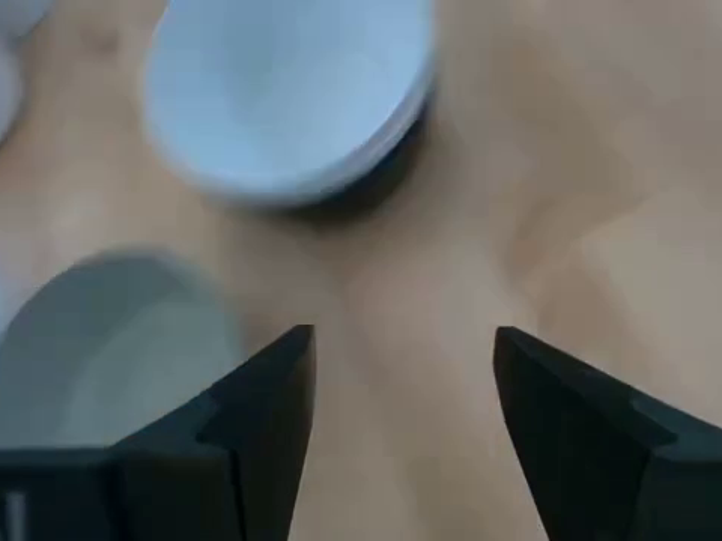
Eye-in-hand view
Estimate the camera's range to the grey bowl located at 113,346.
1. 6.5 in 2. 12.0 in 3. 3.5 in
2.
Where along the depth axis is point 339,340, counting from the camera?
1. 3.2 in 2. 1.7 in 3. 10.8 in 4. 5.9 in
3.
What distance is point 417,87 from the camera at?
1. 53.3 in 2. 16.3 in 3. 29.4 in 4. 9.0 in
4.
